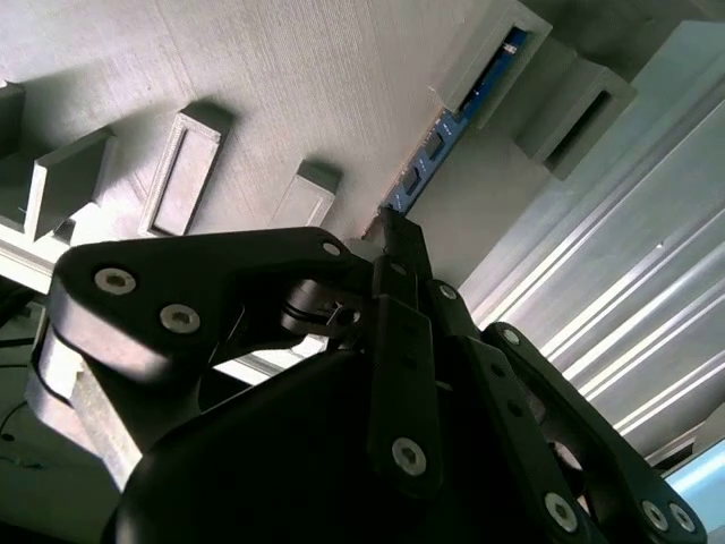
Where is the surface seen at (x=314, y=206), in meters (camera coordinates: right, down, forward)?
(-0.019, -0.024, 0.179)

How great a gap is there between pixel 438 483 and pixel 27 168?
0.195 m

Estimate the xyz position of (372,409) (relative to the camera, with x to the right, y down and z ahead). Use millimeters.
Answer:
(2, 22, 70)

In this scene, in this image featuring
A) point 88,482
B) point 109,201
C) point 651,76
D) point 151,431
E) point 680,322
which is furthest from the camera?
point 88,482

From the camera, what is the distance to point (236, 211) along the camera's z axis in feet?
0.630

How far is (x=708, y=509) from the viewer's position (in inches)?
9.36

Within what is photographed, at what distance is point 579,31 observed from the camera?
154mm

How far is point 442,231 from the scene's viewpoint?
196mm

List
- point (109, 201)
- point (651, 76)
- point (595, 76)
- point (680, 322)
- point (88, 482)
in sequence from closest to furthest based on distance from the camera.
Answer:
point (595, 76) → point (651, 76) → point (109, 201) → point (680, 322) → point (88, 482)

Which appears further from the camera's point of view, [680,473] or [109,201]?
[680,473]

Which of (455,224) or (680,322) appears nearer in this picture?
(455,224)

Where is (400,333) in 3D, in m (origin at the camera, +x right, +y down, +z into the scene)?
(0.008, 0.013, 0.092)

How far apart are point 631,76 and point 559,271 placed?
8.6cm

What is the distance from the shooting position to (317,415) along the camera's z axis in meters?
0.073

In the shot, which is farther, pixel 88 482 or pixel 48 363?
pixel 88 482

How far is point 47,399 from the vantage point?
0.264 ft

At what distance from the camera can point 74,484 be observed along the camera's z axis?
157.4cm

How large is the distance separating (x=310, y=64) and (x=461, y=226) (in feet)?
0.291

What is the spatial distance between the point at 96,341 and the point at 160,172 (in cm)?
11.8

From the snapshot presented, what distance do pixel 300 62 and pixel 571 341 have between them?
0.616 feet

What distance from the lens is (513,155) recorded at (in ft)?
0.578

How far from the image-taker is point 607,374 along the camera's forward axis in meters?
0.245

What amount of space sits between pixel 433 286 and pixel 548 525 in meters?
0.073
